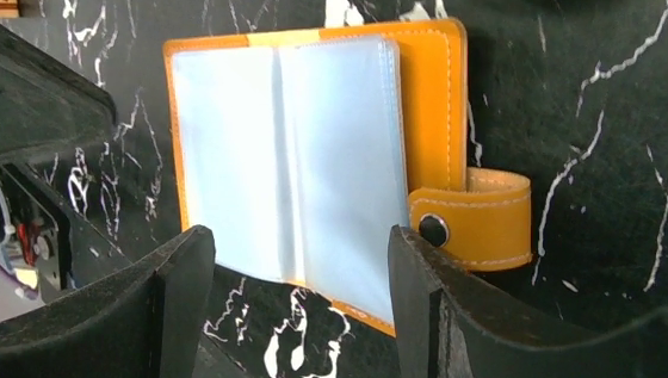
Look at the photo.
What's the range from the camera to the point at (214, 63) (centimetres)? 20.6 centimetres
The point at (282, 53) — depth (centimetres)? 18.4 centimetres
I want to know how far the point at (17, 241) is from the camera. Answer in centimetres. 43.8 centimetres
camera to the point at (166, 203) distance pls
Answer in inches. 11.1 inches
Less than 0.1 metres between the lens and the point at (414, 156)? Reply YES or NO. NO
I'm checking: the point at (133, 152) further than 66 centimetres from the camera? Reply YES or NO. NO
